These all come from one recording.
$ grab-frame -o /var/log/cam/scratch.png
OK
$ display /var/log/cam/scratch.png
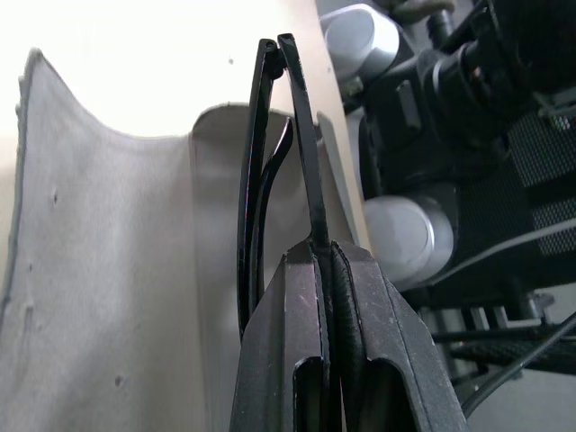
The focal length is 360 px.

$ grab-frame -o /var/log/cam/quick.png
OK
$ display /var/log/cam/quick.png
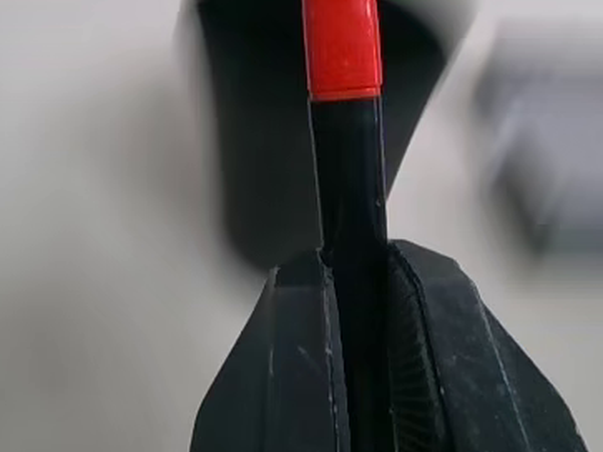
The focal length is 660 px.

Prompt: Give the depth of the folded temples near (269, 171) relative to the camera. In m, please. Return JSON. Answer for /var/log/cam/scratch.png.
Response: {"answer_m": 0.117}

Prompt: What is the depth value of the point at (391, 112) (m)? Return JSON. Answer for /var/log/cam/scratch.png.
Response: {"answer_m": 0.353}

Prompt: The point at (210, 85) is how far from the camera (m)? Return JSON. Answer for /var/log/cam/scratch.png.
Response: {"answer_m": 0.152}

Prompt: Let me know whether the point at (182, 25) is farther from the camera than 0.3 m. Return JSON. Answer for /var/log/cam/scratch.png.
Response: {"answer": false}

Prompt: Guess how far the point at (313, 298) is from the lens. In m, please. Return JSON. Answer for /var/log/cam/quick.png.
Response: {"answer_m": 0.082}

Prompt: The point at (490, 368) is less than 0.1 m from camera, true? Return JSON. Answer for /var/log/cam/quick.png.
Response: {"answer": true}

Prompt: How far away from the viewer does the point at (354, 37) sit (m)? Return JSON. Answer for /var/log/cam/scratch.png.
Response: {"answer_m": 0.394}

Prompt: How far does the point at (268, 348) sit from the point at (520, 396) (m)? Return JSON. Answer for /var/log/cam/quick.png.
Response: {"answer_m": 0.027}

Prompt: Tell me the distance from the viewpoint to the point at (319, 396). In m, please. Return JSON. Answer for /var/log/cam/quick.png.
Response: {"answer_m": 0.065}

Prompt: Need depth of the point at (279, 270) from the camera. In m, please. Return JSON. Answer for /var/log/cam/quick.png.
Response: {"answer_m": 0.094}

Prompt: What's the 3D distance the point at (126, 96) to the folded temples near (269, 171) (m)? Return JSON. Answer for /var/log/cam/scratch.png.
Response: {"answer_m": 0.067}

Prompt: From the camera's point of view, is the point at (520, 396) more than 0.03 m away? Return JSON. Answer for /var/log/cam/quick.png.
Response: {"answer": true}

